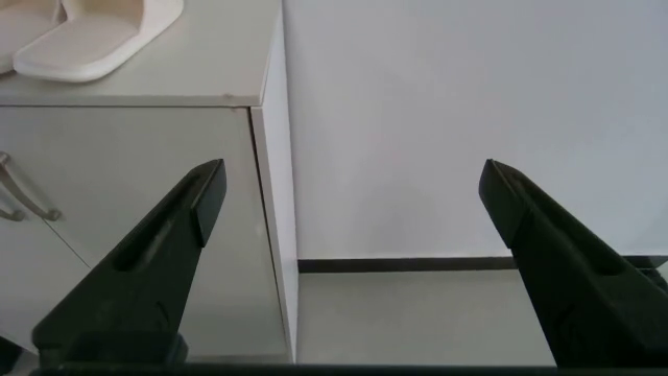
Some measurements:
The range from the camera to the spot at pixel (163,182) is 40 centimeters.
